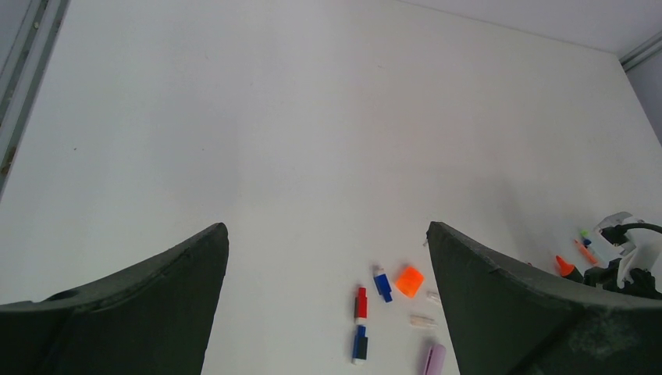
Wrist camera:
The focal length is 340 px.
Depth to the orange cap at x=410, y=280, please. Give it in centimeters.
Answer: Its depth is about 42.4 centimeters.
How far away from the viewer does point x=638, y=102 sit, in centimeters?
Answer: Close to 75.6 centimeters.
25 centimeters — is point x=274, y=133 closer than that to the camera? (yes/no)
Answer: no
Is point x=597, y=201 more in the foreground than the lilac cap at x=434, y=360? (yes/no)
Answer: no
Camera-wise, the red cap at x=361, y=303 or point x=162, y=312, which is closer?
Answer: Point x=162, y=312 is nearer the lens.
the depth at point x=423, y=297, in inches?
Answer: Its depth is about 16.9 inches.
